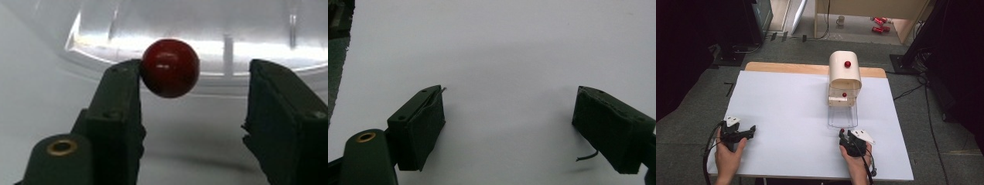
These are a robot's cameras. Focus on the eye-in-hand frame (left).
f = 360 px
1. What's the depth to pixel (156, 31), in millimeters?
Approx. 158 millimeters
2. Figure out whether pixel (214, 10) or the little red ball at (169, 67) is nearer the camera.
The little red ball at (169, 67)
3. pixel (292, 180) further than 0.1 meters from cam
No
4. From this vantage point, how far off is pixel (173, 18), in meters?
Approx. 0.160 meters
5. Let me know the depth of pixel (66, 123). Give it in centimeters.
Approx. 14.1 centimeters
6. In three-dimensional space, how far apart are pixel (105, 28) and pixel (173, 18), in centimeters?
Approx. 3.2 centimeters
